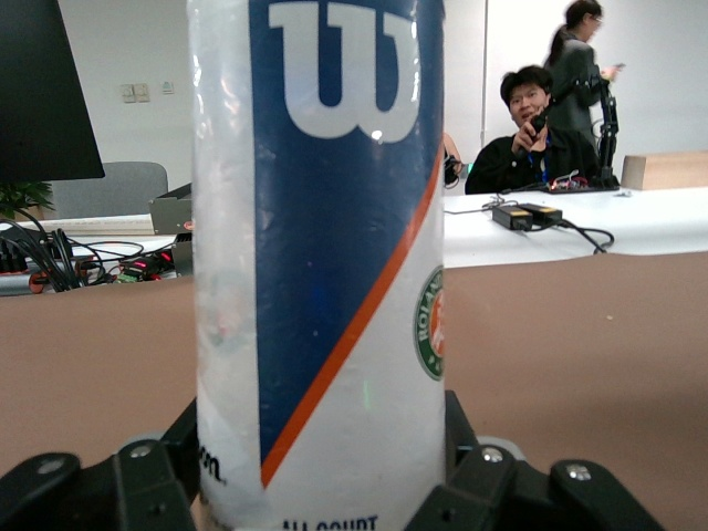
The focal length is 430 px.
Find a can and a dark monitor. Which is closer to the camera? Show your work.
Can: at (318, 183), depth: about 9.3 cm
Dark monitor: at (48, 143), depth: about 80.3 cm
Comparison: 9.3 < 80.3
Closer to the camera: can
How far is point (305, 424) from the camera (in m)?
0.098
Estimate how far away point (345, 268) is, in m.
0.096
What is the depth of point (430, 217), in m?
0.105
